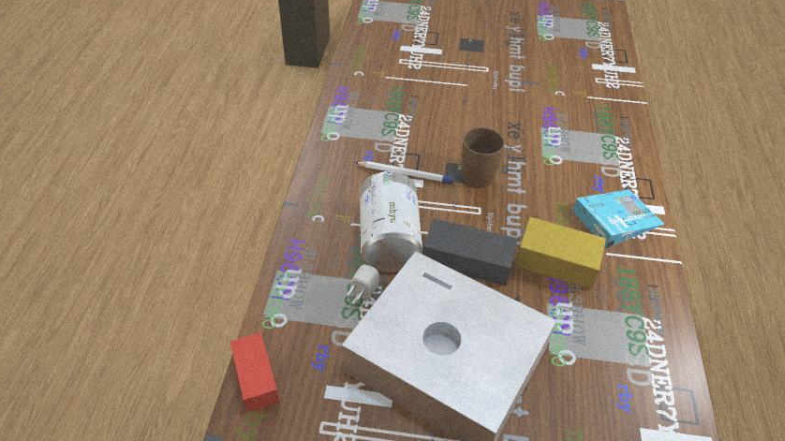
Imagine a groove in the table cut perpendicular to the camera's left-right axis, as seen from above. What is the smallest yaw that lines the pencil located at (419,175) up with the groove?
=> 78°
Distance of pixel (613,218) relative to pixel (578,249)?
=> 0.097 m
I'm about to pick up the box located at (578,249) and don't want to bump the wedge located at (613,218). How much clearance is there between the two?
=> 0.021 m
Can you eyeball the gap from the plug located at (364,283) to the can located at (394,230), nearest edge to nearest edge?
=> 0.008 m
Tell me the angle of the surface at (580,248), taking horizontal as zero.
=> 0°
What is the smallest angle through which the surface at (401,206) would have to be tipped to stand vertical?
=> 70°
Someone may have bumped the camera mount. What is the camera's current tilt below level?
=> 48°
